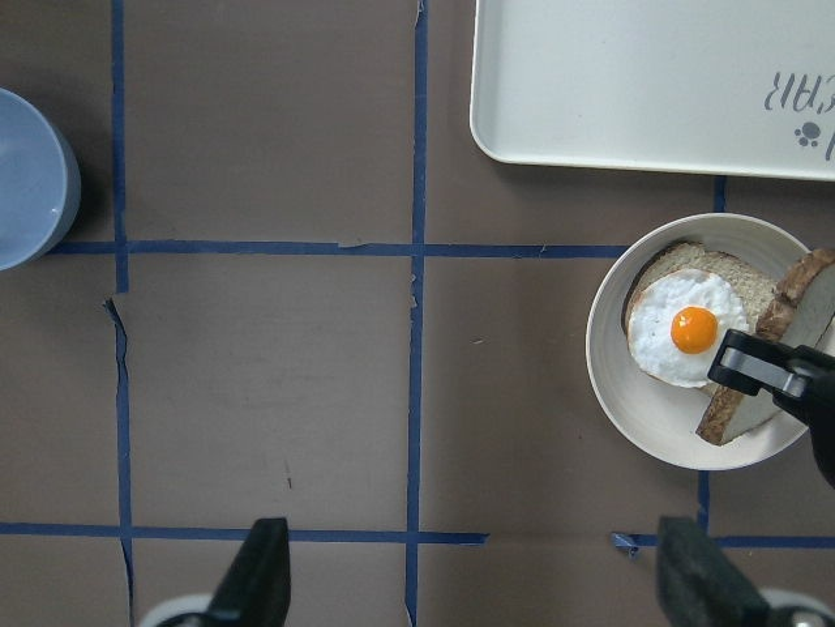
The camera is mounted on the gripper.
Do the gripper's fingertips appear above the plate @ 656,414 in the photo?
no
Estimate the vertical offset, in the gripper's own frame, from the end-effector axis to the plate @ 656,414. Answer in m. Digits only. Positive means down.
0.060
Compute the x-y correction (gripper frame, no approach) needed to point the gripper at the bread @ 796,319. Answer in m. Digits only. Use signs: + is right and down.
[0.215, -0.031]
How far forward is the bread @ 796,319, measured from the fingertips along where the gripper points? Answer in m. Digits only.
0.215
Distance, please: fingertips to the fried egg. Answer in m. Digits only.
0.357
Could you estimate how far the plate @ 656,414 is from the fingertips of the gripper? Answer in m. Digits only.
0.376
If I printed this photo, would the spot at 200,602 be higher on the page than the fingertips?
no
